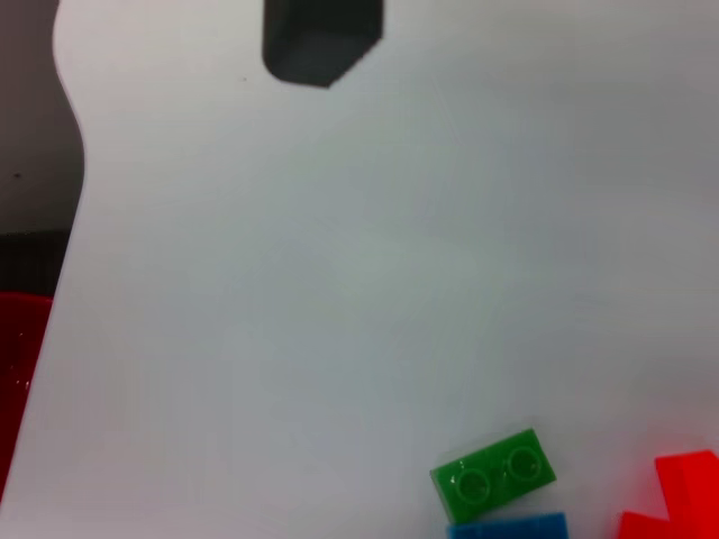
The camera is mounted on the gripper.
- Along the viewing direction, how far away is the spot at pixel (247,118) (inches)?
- Close to 9.0in.
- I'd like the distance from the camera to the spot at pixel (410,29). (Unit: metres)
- 0.241m from the camera.
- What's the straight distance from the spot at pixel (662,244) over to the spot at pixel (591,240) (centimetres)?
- That's roughly 2.3cm.
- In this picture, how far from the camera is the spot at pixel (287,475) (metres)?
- Its depth is about 0.200m.
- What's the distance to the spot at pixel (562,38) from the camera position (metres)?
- About 0.242m from the camera.
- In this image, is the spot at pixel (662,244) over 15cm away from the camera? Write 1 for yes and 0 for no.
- 1
